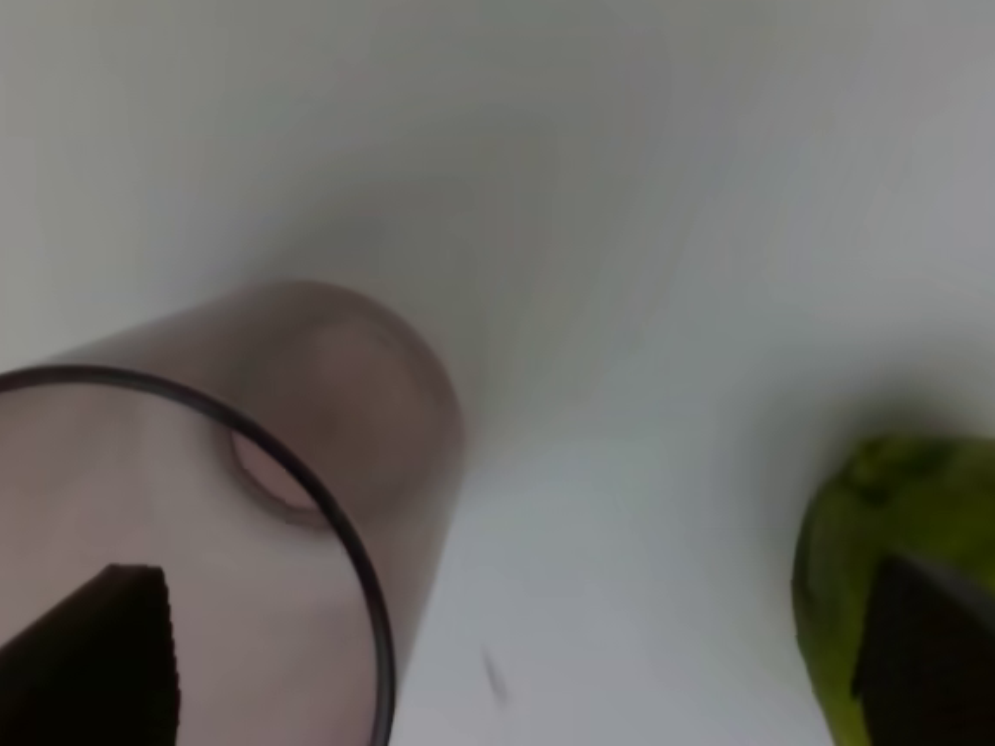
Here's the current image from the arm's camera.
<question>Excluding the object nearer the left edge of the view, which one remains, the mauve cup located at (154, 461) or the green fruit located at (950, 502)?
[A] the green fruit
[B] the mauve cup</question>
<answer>A</answer>
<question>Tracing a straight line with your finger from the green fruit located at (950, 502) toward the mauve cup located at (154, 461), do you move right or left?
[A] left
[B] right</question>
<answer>A</answer>
